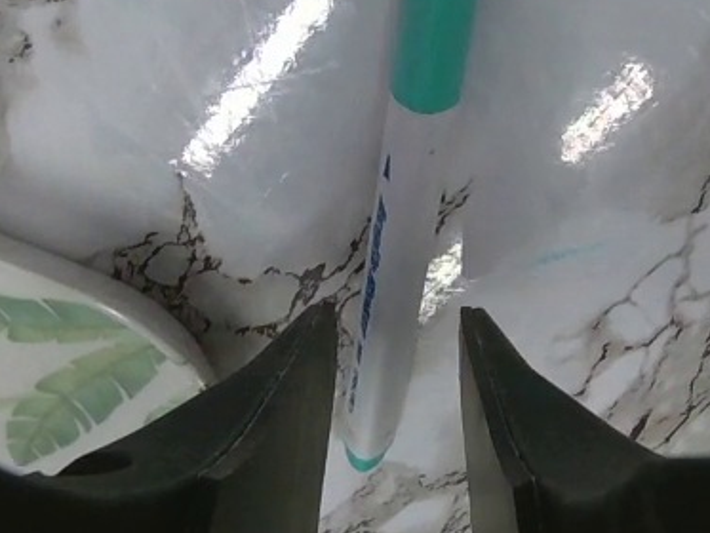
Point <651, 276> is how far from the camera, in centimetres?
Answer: 15.2 centimetres
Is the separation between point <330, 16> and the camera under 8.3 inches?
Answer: Yep
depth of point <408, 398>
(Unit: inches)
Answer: 7.1 inches
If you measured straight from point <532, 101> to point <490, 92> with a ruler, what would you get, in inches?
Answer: 0.3 inches
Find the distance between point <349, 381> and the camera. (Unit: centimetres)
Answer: 17.7 centimetres
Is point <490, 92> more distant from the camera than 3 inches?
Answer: Yep
